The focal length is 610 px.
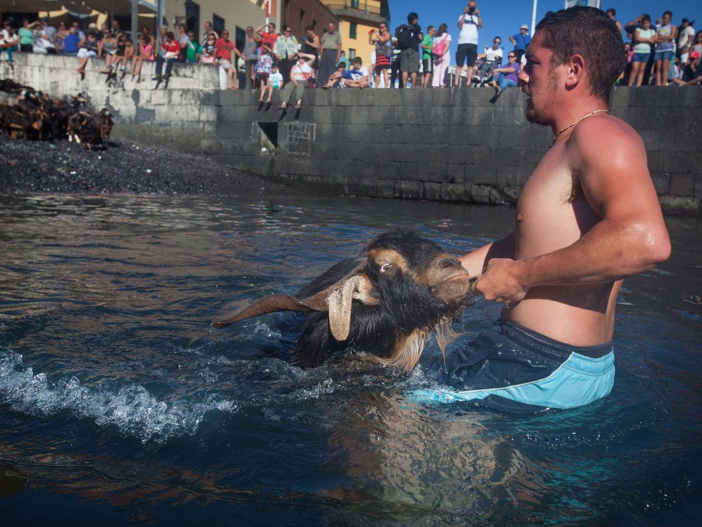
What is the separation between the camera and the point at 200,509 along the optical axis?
225 cm

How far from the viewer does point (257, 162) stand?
64.6 feet

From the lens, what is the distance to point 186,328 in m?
4.78

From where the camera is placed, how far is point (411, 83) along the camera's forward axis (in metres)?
17.8

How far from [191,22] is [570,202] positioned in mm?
30322

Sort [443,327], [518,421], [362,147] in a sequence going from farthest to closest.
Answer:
[362,147]
[443,327]
[518,421]

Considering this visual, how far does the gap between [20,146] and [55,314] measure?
13442 mm

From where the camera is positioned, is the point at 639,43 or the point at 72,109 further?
the point at 72,109

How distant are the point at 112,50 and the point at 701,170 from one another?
1920 cm

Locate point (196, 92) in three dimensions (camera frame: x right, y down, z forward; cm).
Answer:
(-512, -567, 2038)

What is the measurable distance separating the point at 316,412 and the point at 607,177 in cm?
179

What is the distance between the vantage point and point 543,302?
113 inches

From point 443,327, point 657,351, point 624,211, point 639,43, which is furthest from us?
point 639,43

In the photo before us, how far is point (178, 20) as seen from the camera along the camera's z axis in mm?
28620

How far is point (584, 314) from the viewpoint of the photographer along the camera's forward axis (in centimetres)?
284

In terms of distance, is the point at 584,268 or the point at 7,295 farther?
the point at 7,295

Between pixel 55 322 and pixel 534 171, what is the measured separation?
3642 millimetres

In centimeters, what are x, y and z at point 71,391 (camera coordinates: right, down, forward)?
(-150, 68, 331)

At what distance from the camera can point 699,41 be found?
1420cm

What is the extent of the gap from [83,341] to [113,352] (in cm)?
33

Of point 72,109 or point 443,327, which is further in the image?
point 72,109

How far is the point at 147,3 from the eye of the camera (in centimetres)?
2525

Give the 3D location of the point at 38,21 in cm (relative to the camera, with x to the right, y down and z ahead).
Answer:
(-1196, -924, 2372)
